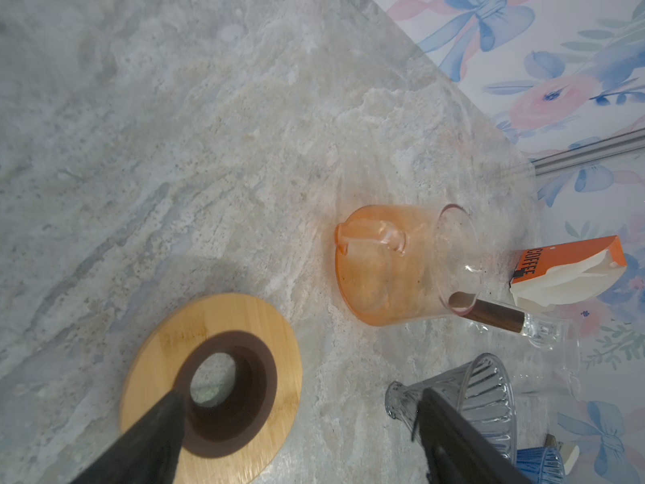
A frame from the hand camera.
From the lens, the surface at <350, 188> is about 0.266 m away.
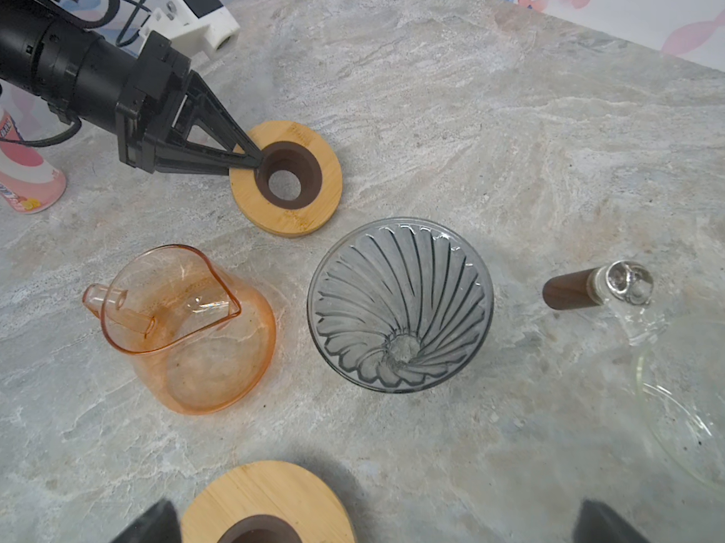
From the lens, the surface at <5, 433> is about 0.336 m away.
